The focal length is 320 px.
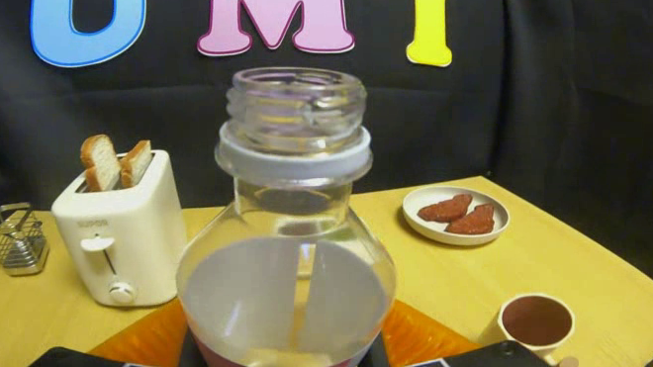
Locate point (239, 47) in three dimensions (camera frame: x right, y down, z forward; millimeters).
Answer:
(-175, -323, 603)

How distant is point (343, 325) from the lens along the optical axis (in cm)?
8.2

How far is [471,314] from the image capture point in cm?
34.3

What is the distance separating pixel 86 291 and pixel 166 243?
0.151 metres

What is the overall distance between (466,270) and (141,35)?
761mm

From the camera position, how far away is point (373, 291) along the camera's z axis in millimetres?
88

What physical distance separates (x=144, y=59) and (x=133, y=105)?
112mm

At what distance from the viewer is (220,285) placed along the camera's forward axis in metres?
0.080

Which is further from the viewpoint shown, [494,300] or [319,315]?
[494,300]

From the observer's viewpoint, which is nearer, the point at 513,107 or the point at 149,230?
the point at 149,230

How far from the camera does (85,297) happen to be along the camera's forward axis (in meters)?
0.307

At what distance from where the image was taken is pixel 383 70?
2.448ft

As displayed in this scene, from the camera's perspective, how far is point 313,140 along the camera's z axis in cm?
6.9

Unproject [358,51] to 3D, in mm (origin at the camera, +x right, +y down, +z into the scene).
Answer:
(83, -352, 705)

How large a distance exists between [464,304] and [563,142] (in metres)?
0.837

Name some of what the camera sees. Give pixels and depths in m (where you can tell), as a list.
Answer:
- small wire basket [18, 240]
- white plate [455, 216]: 0.547 m
- white toaster [120, 239]: 0.277 m

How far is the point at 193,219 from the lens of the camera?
1.836ft
